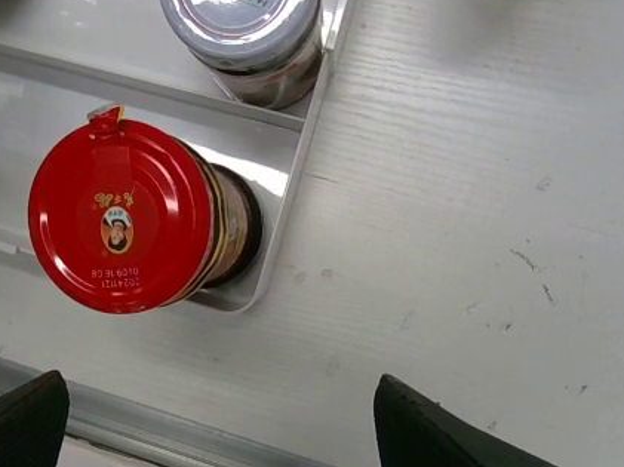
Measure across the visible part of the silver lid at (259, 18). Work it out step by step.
Physical span ~ 5.8 cm
Edges: (166, 18), (319, 18)
Span in pixels = 319 - 166 = 153 px
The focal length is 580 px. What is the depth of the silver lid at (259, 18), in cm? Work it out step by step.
Distance from the camera = focal length * physical span / span in pixels = 580 * 5.8 / 153 = 22.0 cm
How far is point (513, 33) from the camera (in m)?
0.29
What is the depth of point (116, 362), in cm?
35.3
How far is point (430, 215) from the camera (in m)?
0.31
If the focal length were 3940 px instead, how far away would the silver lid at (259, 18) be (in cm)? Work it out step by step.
Distance from the camera = focal length * physical span / span in pixels = 3940 * 5.8 / 153 = 149.4 cm
